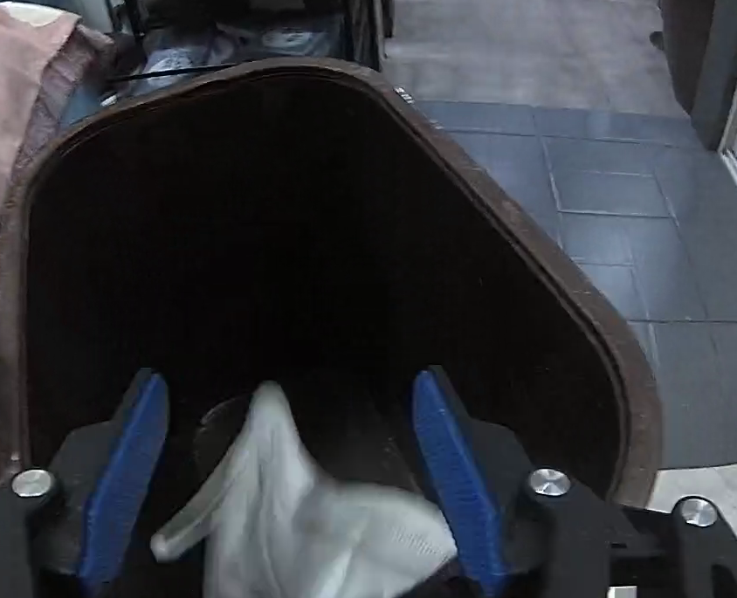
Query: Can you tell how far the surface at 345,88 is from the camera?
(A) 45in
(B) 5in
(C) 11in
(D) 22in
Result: C
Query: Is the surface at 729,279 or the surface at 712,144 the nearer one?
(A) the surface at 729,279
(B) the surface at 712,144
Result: A
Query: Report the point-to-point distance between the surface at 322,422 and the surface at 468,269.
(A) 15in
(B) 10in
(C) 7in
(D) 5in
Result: B
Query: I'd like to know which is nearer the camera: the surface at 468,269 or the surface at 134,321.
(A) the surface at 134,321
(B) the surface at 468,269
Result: B
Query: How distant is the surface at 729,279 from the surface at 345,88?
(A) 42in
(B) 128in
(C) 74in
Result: A
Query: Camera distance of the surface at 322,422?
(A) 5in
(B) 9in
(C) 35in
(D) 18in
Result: D
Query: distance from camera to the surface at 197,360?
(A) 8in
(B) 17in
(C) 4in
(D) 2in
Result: B
